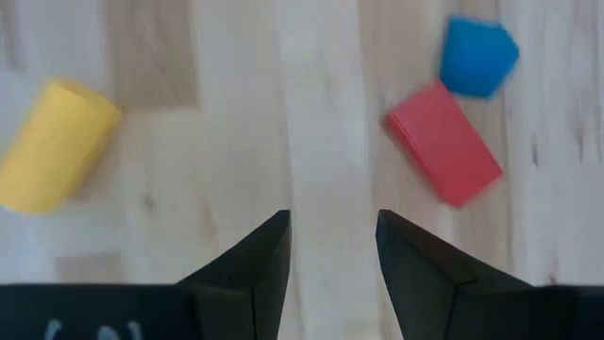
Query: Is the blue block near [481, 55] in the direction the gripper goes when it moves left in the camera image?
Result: No.
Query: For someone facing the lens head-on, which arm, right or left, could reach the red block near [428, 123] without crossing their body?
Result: Left.
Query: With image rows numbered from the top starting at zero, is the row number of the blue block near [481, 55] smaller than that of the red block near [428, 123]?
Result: Yes.
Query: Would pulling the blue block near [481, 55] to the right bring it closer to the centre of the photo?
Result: No.
